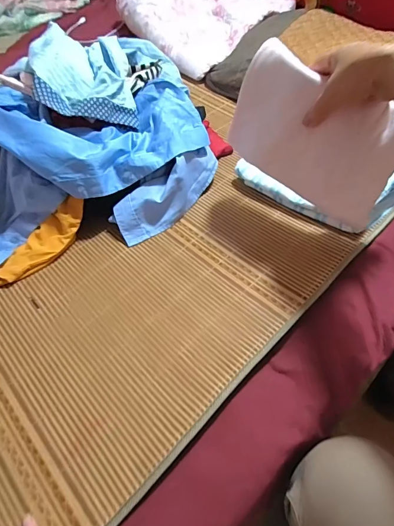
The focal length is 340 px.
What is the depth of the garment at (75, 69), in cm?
62.5
